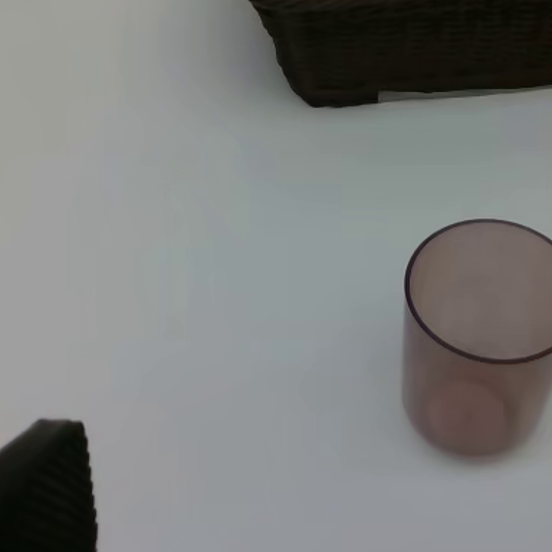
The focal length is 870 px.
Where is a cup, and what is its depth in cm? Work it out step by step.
Pixel: (492, 335)
Edge pixels: (491, 456), (495, 221)
Size in pixels = sqrt((495 - 491)^2 + (456 - 221)^2) = 235 px
True size ≈ 10.3 cm
Distance = focal length * true size / size in pixels = 870 * 10.3 / 235 = 38.1 cm
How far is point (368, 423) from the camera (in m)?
0.40
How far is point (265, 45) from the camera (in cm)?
57.8
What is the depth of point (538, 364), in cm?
31.8
